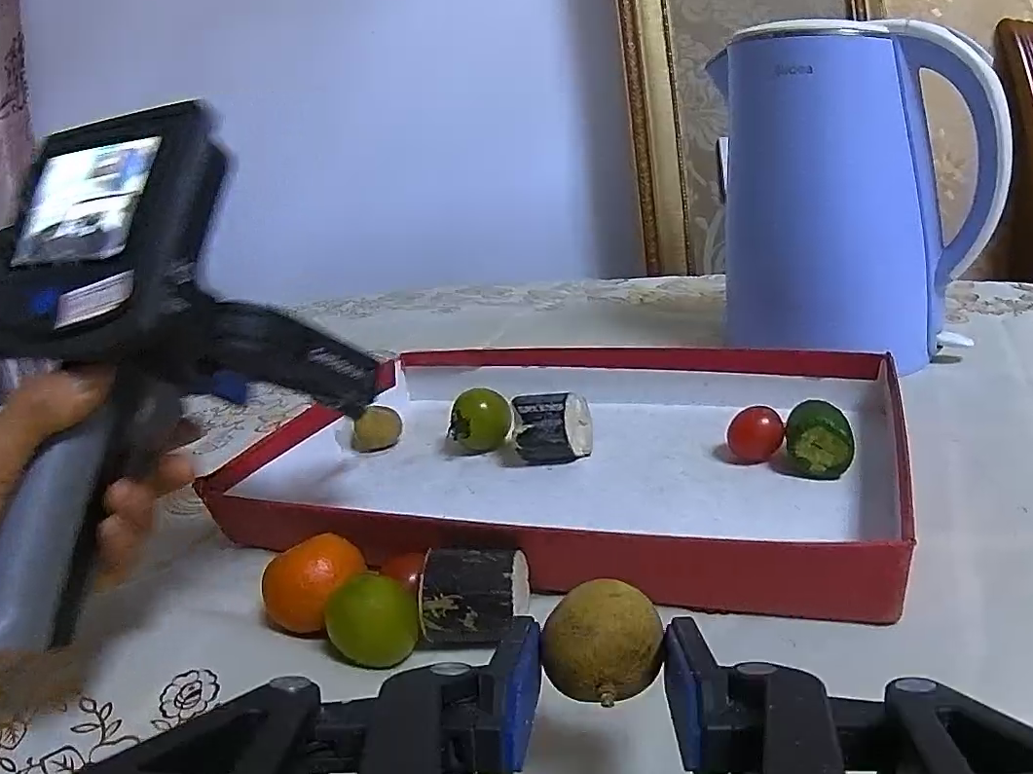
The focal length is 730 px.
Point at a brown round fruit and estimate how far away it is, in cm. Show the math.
Pixel: (602, 641)
Opposite edges: (593, 702), (610, 579)
Apparent size = sqrt((610 - 593)^2 + (702 - 579)^2) = 124 px
Actual size ≈ 2.4 cm
Depth = focal length * actual size / apparent size = 730 * 2.4 / 124 = 14.1 cm
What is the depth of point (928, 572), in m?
0.26
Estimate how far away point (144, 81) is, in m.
1.07
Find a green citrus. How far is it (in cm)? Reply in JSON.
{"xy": [371, 618], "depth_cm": 23.5}
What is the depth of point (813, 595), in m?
0.24
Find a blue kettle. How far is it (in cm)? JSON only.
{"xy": [833, 193], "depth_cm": 40.7}
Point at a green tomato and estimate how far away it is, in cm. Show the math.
Pixel: (480, 419)
Opposite edges: (480, 387), (480, 452)
Apparent size = 452 - 387 = 65 px
Actual size ≈ 3.5 cm
Depth = focal length * actual size / apparent size = 730 * 3.5 / 65 = 39.3 cm
